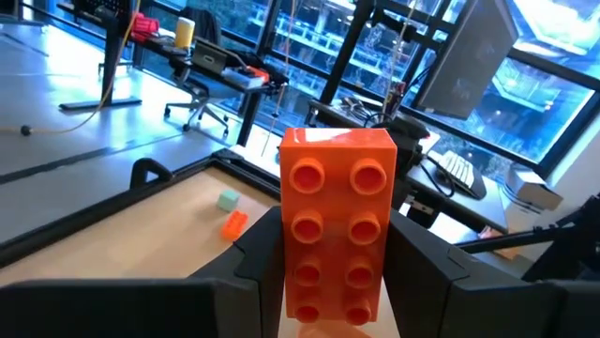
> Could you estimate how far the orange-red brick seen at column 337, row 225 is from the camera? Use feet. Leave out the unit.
0.3
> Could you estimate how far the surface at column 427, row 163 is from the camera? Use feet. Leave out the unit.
4.0
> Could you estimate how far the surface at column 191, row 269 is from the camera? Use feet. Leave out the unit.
1.5
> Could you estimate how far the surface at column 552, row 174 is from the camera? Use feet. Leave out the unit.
9.8
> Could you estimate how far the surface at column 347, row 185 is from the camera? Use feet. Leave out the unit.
0.3
